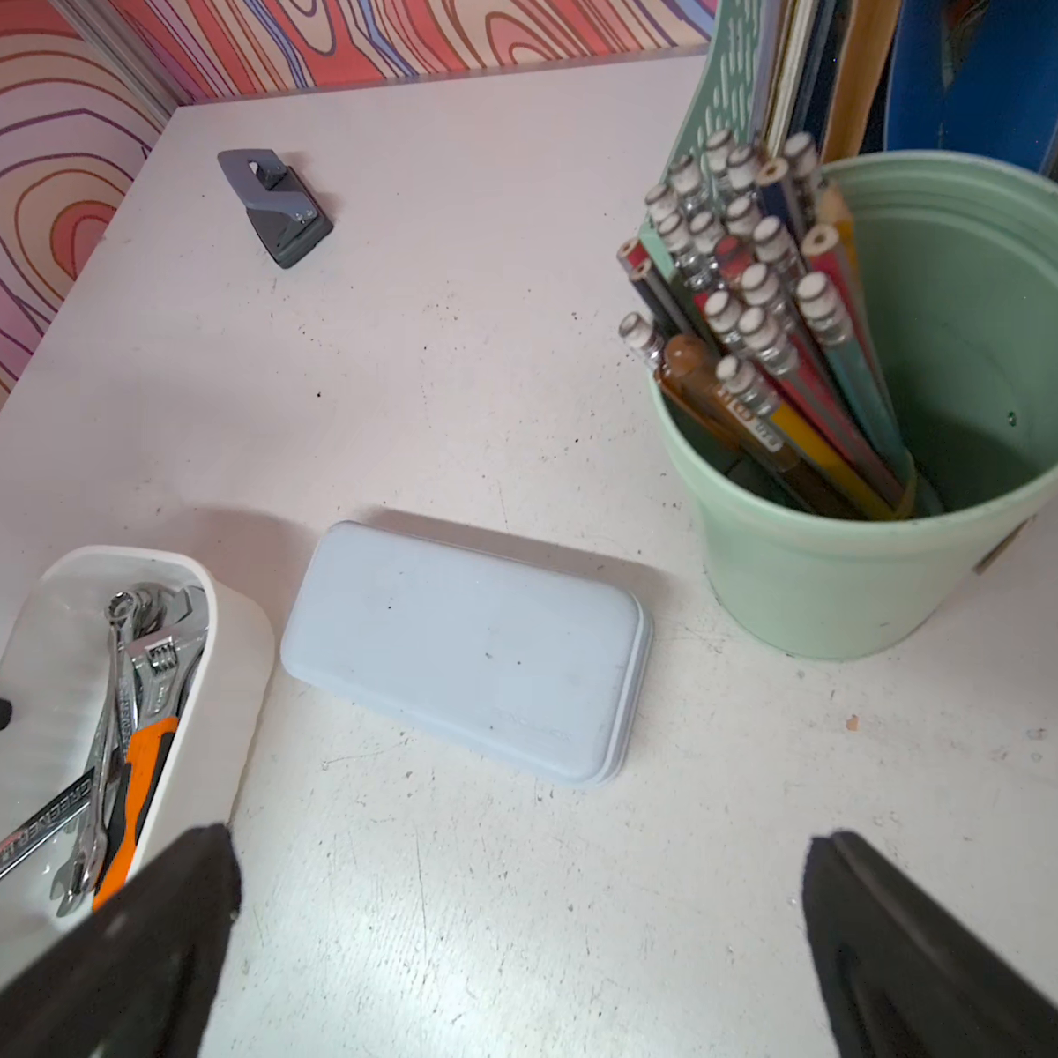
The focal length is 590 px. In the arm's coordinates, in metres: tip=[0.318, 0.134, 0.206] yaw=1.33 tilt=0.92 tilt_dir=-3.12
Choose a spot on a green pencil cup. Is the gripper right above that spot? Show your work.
Green pencil cup: pixel (1003, 284)
Going straight down, the gripper lands at: (685, 828)
Error right in the picture ≈ 0.116 m
Error up in the picture ≈ 0.135 m
Picture right, in the arm's axes = (cos(yaw), sin(yaw)) = (cos(1.33), sin(1.33)) = (0.238, 0.971)
Picture up, in the arm's axes = (-sin(yaw), cos(yaw)) = (-0.971, 0.238)
Move = error right × picture right + error up × picture up = 0.116 × (0.238, 0.971) + 0.135 × (-0.971, 0.238) = (-0.103, 0.145) m
Goal = tip + move = (0.318, 0.134) + (-0.103, 0.145) = (0.215, 0.279) m
Distance to move = √((-0.103)² + 0.145²) = 0.178 m
Lined up (within 0.02 m)? 0.178 ≥ 0.02, so no
